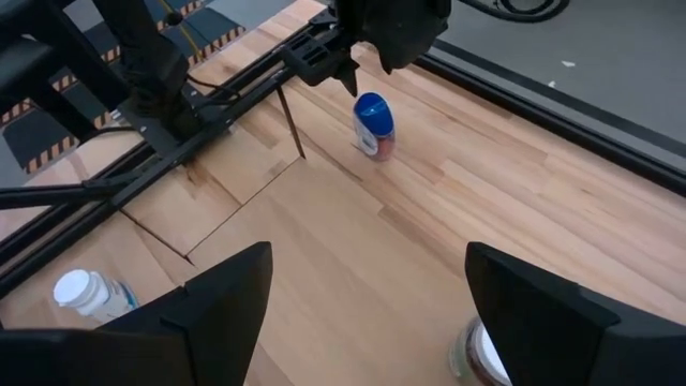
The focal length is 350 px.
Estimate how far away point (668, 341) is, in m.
0.05
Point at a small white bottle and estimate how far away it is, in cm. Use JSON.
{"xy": [87, 293], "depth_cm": 38.5}
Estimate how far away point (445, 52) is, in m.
1.85
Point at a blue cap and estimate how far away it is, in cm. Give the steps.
Location: (372, 112)
Opposite edges: (364, 125), (386, 103)
Size in pixels = √((386 − 364)² + (125 − 103)²) = 31 px
Real size ≈ 4.0 cm
Distance from the camera = focal length × real size / size in pixels = 350 × 4.0 / 31 = 45.2 cm
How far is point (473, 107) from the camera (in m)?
0.55
